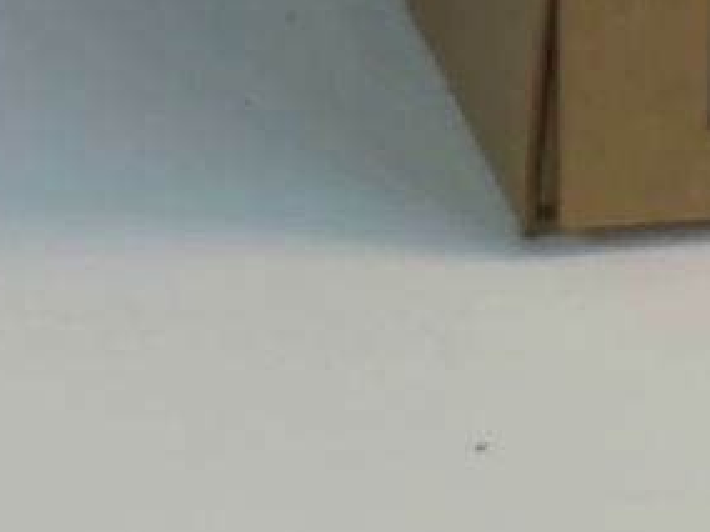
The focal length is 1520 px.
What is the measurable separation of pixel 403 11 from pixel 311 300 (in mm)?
211

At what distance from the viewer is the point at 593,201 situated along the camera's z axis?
0.454 meters

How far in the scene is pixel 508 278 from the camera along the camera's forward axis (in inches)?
17.44

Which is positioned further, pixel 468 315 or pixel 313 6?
pixel 313 6

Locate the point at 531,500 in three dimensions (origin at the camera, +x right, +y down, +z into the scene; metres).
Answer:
(0.041, 0.055, 0.363)

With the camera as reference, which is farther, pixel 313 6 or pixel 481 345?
pixel 313 6

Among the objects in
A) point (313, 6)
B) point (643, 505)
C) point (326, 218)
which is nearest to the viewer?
point (643, 505)

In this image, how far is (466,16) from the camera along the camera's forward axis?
509 millimetres

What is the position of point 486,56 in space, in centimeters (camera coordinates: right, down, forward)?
(4.2, -6.7, 48.7)

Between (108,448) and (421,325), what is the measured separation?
0.314 feet

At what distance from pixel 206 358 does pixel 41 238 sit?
8.4cm

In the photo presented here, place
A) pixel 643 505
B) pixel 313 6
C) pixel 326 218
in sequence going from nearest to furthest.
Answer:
pixel 643 505
pixel 326 218
pixel 313 6

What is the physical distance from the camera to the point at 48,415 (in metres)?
0.390

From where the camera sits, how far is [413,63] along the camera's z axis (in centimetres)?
56.9

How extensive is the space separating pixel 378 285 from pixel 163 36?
197 millimetres

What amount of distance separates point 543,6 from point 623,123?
0.143 feet

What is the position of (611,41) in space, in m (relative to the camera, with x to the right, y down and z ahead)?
(0.072, -0.063, 0.428)

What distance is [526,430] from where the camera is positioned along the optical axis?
0.384m

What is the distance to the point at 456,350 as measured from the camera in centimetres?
41.3

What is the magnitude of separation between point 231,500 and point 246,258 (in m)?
0.107

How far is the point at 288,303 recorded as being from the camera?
433mm

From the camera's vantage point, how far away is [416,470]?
371 millimetres

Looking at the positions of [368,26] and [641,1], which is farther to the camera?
[368,26]
